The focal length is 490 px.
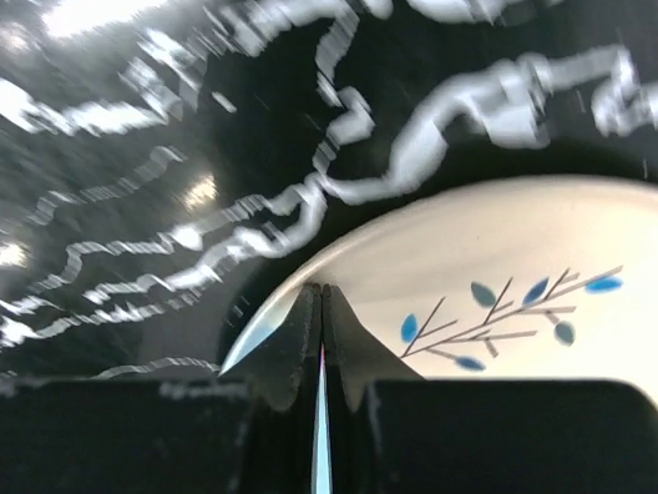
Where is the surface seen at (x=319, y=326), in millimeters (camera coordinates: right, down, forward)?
(-2, 18, 112)

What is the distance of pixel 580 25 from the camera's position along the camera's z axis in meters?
0.119

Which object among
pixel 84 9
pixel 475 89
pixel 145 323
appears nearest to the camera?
pixel 84 9

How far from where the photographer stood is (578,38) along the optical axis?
0.121m

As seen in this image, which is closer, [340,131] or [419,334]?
[340,131]

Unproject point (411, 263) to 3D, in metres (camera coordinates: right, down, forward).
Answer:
(0.026, 0.005, 0.155)

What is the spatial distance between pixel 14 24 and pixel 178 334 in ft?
0.337

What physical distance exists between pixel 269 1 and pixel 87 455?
0.104 metres

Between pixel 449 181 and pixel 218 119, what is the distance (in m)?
0.068

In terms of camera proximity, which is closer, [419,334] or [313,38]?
[313,38]

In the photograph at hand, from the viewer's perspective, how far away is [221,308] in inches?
6.41

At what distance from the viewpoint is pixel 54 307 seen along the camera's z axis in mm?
155

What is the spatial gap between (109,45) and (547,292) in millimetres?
151

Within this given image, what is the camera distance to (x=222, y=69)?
0.383 feet

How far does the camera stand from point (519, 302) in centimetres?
16.9

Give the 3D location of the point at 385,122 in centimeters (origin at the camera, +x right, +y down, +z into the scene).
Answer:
(1.5, -3.3, 13.0)

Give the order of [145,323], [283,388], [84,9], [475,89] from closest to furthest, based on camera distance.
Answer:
[283,388]
[84,9]
[475,89]
[145,323]

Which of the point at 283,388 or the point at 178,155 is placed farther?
the point at 178,155

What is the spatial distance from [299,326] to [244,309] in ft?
0.200

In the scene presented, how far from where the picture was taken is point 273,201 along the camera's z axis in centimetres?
14.0

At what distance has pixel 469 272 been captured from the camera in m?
0.159

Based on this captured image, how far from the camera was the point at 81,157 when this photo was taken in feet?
0.415
